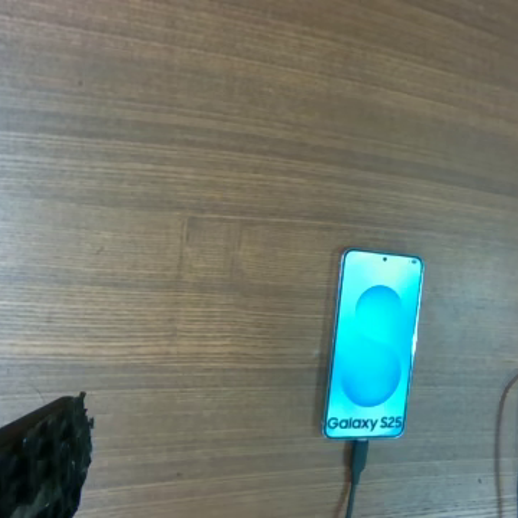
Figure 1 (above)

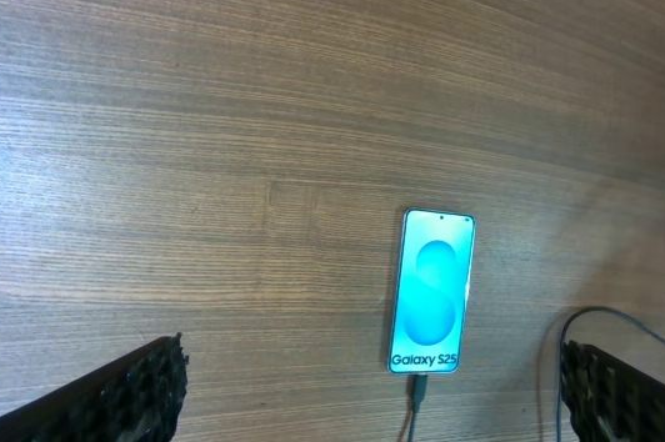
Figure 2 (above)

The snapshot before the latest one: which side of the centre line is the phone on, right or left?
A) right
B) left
A)

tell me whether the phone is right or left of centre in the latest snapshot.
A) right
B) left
A)

